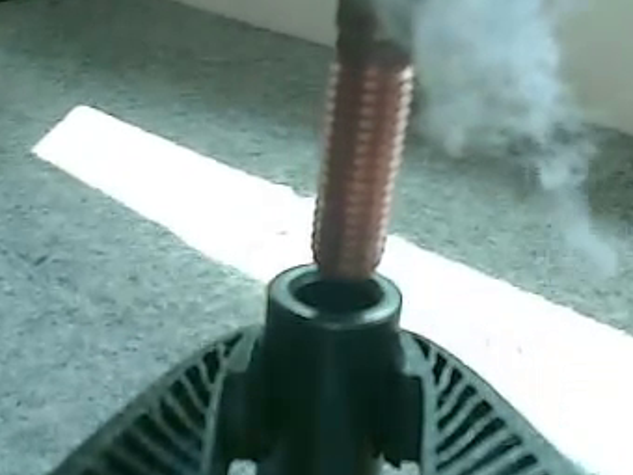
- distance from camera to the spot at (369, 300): 4.6 inches
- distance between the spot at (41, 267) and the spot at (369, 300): 11.8 inches
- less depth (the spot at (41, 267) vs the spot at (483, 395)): The spot at (483, 395)
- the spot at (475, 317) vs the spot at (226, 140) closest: The spot at (475, 317)
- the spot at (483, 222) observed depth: 16.1 inches
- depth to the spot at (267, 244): 15.6 inches
